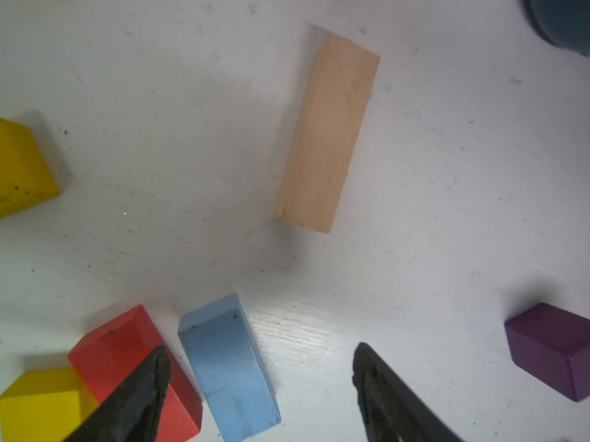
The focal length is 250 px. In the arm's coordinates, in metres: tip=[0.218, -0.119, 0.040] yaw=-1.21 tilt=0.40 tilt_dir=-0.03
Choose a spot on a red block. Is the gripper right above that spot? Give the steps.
Red block: at (126, 352)
Where the gripper would land: (252, 316)
Offset right in the picture: about -0.055 m
Offset up in the picture: about -0.004 m
Picture right, in the arm's axes = (cos(yaw), sin(yaw)) = (cos(-1.21), sin(-1.21)) = (0.353, -0.936)
Picture up, in the arm's axes = (-sin(yaw), cos(yaw)) = (0.936, 0.353)
Move = offset right * picture right + offset up * picture up = -0.055 * (0.353, -0.936) + (-0.004) * (0.936, 0.353) = (-0.023, 0.050) m
Goal = tip + move = (0.218, -0.119) + (-0.023, 0.050) = (0.195, -0.069) m
Distance to move = sqrt((-0.023)^2 + 0.050^2) = 0.055 m
Lined up (within 0.02 m)? 0.055 >= 0.02, so no
